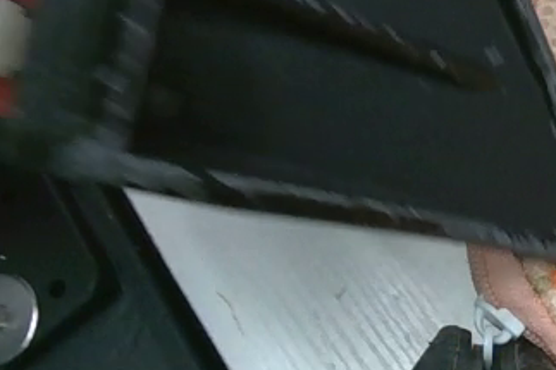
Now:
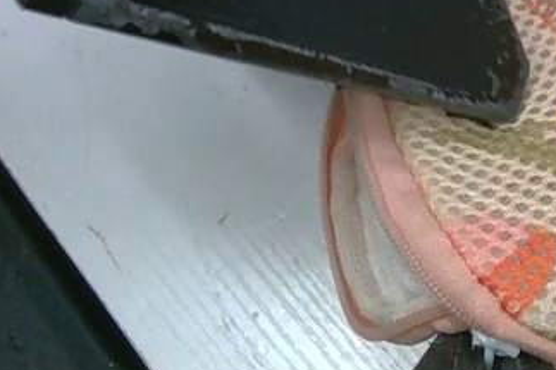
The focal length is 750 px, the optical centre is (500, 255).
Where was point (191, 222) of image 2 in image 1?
[312, 295]
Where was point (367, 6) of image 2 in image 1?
moved
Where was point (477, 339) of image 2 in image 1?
moved
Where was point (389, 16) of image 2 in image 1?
moved
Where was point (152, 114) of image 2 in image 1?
hidden
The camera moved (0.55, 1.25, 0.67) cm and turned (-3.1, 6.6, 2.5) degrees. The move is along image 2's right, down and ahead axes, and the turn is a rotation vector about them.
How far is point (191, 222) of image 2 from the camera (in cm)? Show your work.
Match in image 1: (312, 295)
Lens distortion: small
Without the rotation = (312, 295) rotated by (3.1, -6.6, -2.5) degrees = (219, 265)
Parallax in y = 265 - 222 = 43 px
Pixels from centre = 265 - 255 = 10 px
Depth = (focal length · move down - pixels from centre · move ahead) / parallax = (750 · 1.25 - 10 · 0.67) / 43 = (937.5 - 6.7) / 43 = 930.8 / 43 = 21.6 cm
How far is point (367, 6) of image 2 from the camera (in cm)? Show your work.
Match in image 1: it moved, so can't triangulate
Estimated depth ≈ 11.9 cm
